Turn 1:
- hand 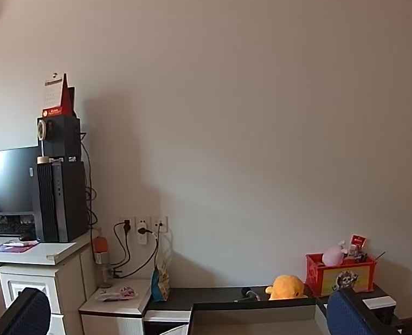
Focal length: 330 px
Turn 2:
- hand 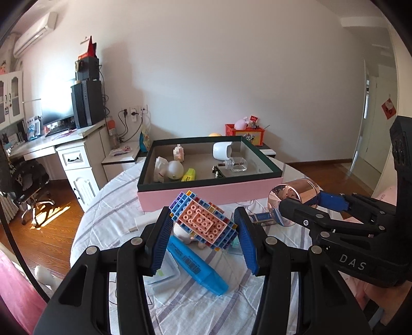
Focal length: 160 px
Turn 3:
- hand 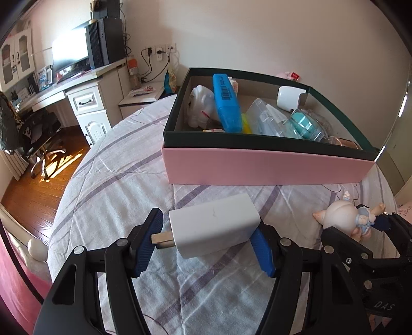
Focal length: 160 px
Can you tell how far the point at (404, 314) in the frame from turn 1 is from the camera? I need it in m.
The point at (404, 314) in the frame from turn 1 sits about 1.69 meters away.
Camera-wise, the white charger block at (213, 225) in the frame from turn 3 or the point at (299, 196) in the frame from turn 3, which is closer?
The white charger block at (213, 225) in the frame from turn 3, it seems.
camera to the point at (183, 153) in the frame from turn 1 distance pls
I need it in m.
Maybe 1.72 meters.
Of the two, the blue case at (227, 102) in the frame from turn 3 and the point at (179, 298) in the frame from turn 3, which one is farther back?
The blue case at (227, 102) in the frame from turn 3 is further.
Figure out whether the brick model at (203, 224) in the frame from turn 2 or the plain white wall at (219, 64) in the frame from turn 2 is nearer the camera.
The brick model is the nearer one.
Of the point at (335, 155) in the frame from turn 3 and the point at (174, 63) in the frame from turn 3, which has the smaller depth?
The point at (335, 155) in the frame from turn 3 is closer.
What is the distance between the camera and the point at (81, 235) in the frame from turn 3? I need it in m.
It's 0.10 meters away.
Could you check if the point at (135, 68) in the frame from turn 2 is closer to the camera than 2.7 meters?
Yep
